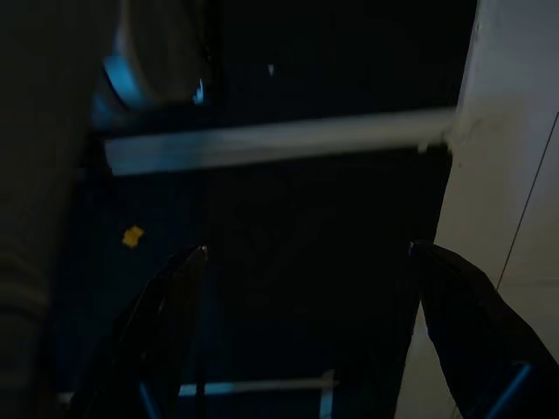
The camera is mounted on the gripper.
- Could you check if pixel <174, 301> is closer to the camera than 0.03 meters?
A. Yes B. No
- B
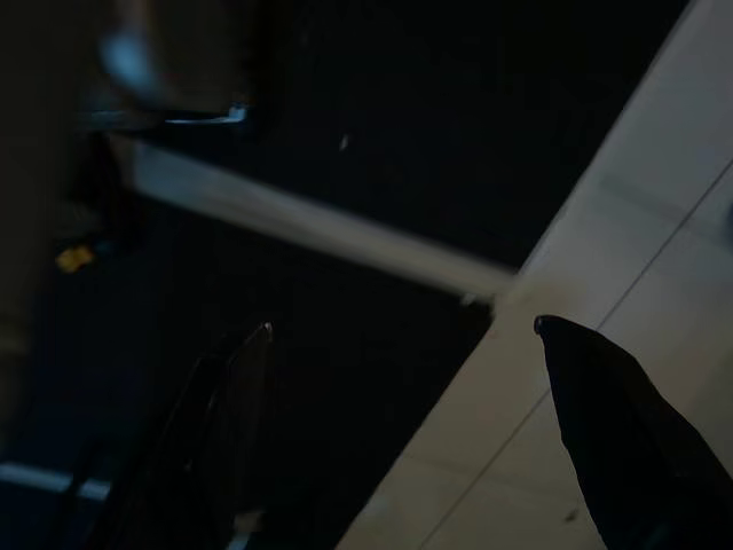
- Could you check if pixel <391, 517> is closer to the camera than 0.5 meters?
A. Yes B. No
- B
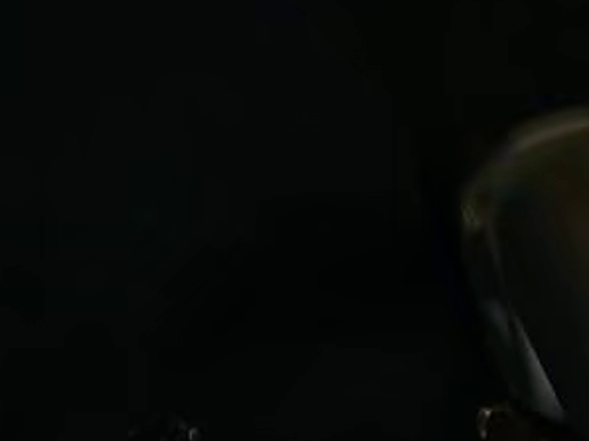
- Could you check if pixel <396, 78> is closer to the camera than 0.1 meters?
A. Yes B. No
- B
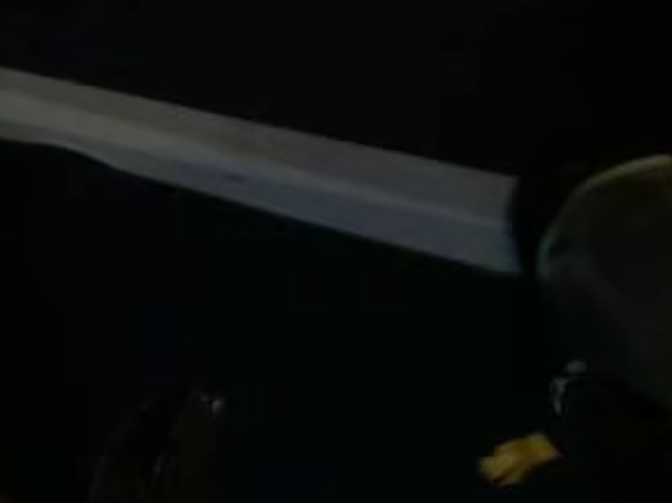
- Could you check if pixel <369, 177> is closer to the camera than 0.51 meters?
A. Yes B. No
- A
